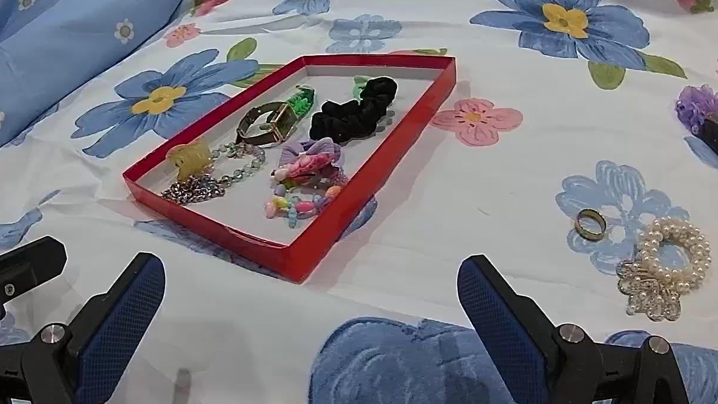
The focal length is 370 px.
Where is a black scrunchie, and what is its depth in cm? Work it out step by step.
Position in the image: (354, 107)
Edges: (310, 137), (395, 95)
Apparent size = sqrt((395 - 310)^2 + (137 - 95)^2) = 95 px
Physical size ≈ 8.5 cm
Distance = focal length * physical size / apparent size = 370 * 8.5 / 95 = 33.1 cm
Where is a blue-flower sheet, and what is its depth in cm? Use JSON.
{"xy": [419, 30], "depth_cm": 46.7}
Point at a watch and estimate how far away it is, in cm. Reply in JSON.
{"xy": [268, 125], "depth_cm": 36.0}
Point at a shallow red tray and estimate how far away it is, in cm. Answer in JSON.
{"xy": [378, 155], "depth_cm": 24.1}
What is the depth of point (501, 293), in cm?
8.0
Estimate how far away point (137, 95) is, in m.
0.515
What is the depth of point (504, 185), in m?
0.225
